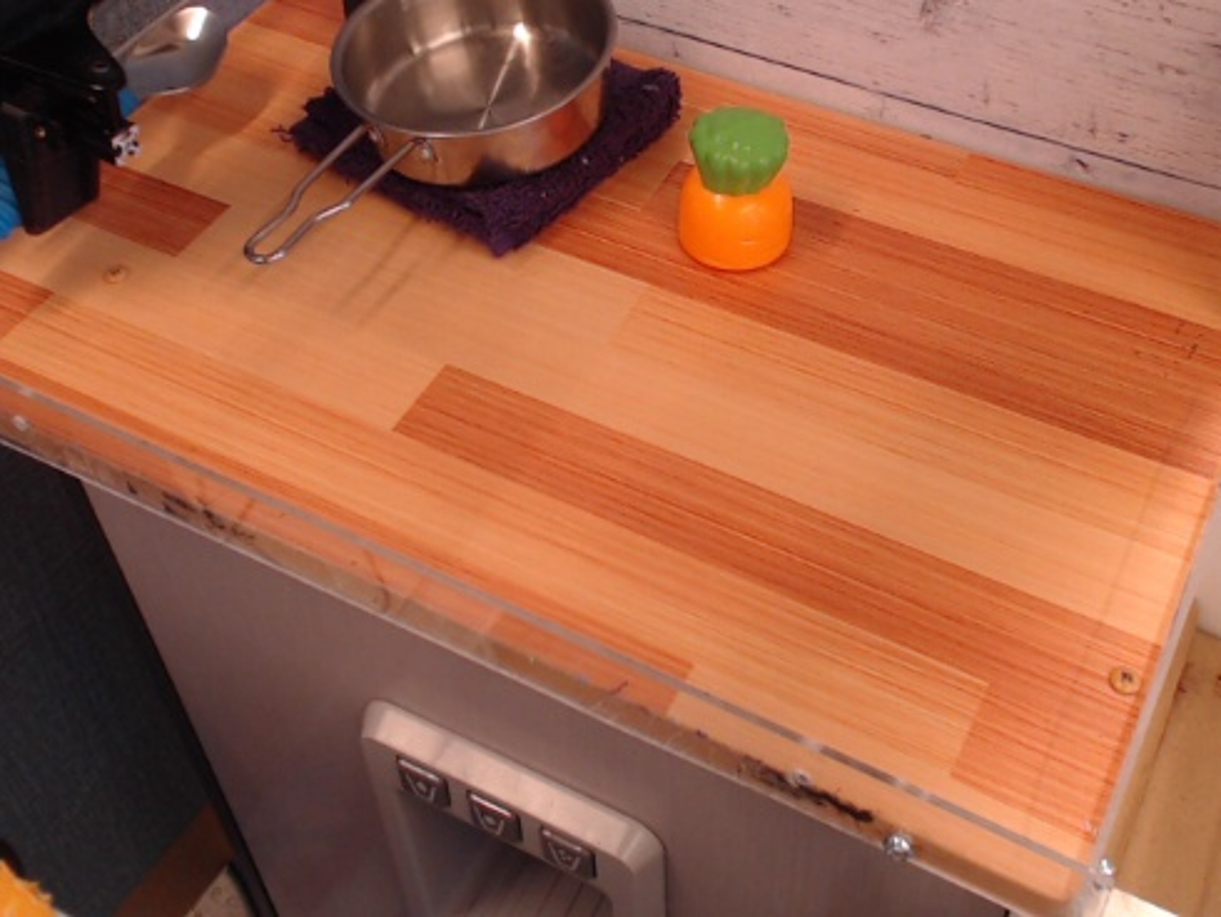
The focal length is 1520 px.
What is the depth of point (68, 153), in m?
0.463
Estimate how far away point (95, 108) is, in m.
0.444
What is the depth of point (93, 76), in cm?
43.7
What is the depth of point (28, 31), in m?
0.449
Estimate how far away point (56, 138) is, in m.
0.455
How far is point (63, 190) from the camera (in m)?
0.481
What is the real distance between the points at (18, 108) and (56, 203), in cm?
3.6
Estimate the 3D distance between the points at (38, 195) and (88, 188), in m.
0.025
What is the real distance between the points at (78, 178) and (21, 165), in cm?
2.6
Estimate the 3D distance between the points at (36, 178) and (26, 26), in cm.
4.6
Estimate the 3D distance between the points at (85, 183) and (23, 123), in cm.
4.5
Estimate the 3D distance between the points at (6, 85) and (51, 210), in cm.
4.0
